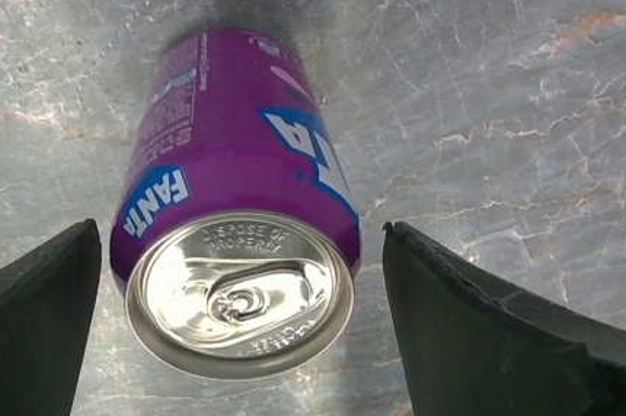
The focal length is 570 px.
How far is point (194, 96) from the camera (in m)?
0.158
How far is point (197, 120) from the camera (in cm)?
14.5
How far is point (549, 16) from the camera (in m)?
0.219
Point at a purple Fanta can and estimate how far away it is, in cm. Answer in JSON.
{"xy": [236, 234], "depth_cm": 12.4}
